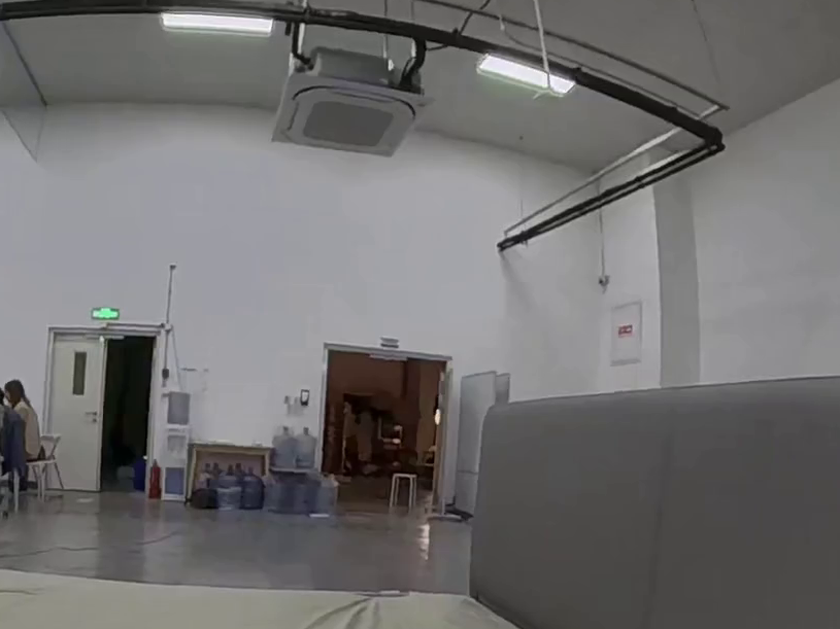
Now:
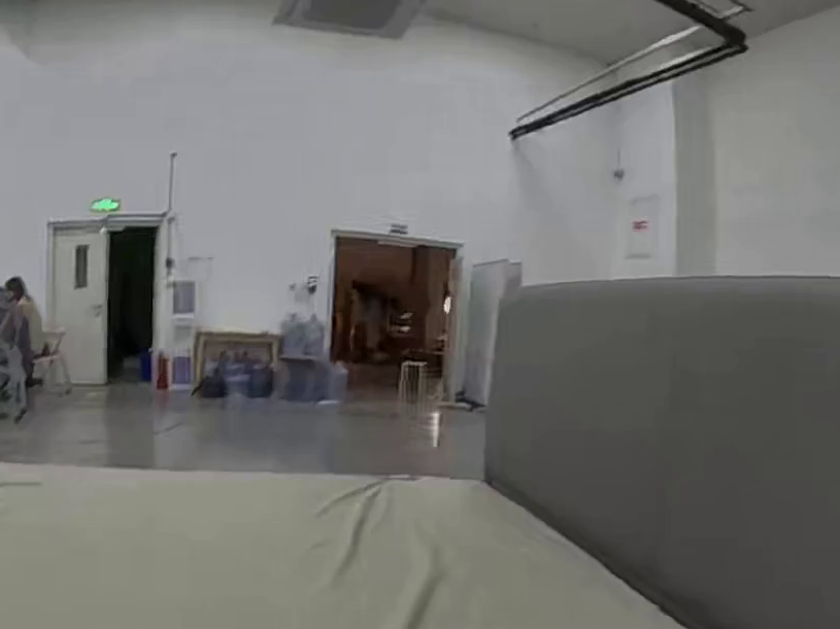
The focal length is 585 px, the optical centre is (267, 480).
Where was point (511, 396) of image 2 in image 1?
[496, 512]
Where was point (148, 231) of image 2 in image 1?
[146, 340]
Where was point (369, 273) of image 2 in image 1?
[360, 386]
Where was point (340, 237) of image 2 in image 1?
[333, 350]
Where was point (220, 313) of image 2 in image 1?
[213, 425]
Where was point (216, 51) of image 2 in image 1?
[217, 166]
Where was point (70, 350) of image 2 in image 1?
[65, 456]
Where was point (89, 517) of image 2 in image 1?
[75, 628]
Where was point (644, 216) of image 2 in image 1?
[629, 321]
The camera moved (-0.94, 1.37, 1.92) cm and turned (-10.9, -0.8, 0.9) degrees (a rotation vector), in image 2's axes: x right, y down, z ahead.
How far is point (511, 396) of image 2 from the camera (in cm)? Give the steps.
In image 1: (496, 512)
Lens distortion: too large to triangulate
Depth by eye ≈ 128.3 cm
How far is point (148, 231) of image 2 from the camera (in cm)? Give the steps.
In image 1: (146, 340)
Lens distortion: too large to triangulate
Depth by eye ≈ 683.3 cm
